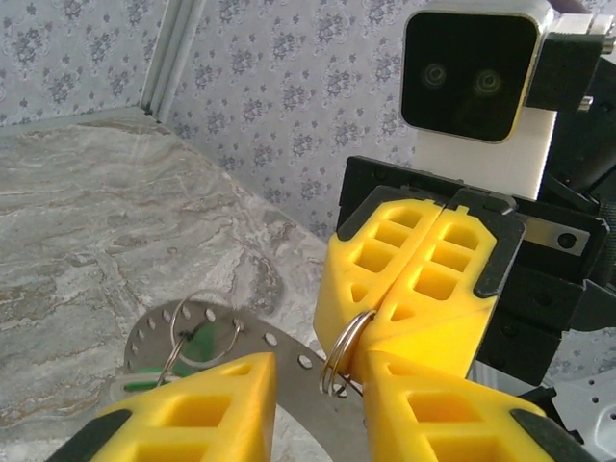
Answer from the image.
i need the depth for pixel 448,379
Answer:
0.074 metres
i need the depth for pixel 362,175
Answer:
0.164 metres
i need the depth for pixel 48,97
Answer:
0.558 metres
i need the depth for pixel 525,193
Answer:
0.145 metres
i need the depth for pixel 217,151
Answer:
0.777 metres
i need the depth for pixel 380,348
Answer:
0.090 metres
